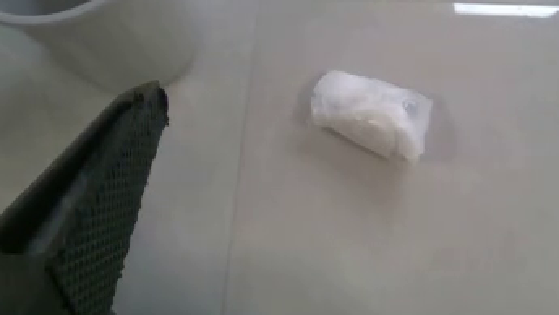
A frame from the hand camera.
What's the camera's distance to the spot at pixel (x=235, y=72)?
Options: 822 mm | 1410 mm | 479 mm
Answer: 822 mm
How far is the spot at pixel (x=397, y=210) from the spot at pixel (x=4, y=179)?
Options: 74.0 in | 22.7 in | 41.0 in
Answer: 22.7 in
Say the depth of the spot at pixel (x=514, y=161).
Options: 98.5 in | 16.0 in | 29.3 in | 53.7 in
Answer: 29.3 in
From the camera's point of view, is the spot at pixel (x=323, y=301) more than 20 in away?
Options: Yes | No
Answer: Yes
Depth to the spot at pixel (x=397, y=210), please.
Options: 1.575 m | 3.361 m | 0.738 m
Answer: 0.738 m
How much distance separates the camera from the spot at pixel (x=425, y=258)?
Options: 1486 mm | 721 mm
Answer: 721 mm
